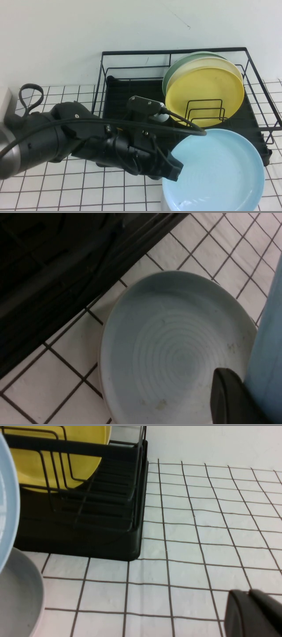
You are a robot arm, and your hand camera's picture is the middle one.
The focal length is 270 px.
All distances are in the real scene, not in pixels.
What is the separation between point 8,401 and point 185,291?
0.211 meters

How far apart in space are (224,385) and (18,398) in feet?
0.635

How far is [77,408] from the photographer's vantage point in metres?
0.248

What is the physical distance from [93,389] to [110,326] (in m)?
0.063

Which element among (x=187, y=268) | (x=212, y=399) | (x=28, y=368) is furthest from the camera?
(x=187, y=268)

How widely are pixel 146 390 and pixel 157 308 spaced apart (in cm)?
9.2

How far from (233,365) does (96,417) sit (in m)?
0.171

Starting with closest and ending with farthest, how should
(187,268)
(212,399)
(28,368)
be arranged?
(212,399) → (28,368) → (187,268)

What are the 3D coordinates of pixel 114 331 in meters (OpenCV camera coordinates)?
(-0.027, 0.011, 0.265)

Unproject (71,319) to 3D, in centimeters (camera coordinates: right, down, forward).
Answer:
(-7.1, -0.2, 27.3)

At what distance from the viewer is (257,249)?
0.465 meters

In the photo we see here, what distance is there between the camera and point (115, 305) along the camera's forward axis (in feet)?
0.843

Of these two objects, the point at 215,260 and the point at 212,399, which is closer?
the point at 212,399

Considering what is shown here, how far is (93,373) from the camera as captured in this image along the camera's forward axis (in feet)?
0.874

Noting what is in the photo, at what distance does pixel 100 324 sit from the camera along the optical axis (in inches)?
11.34

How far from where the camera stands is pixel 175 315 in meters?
0.314

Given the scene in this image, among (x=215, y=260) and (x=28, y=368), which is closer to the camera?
(x=28, y=368)

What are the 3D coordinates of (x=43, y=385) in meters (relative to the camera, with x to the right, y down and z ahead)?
(-0.088, 0.058, 0.242)

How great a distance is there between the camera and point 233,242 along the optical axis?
438mm

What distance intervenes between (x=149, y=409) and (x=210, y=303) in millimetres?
145

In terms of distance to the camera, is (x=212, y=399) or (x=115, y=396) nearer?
(x=212, y=399)

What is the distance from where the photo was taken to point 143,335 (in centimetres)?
28.8

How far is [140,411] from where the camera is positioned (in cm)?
25.9
